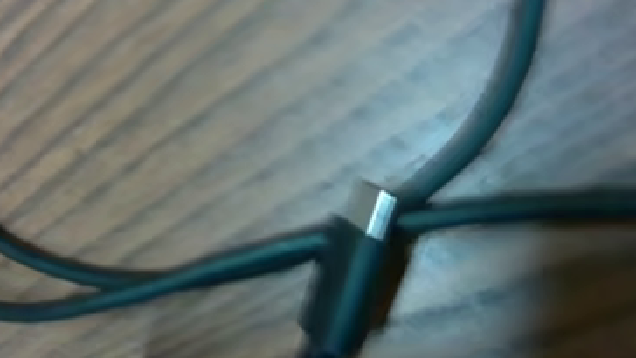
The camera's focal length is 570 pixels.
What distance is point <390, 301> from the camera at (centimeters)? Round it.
~11 centimeters
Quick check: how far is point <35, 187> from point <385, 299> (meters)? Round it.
~0.09 meters
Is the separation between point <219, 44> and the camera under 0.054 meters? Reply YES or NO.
NO
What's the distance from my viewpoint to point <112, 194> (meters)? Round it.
~0.13 meters
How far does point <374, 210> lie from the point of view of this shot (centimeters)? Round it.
~9 centimeters
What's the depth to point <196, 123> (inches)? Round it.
~5 inches
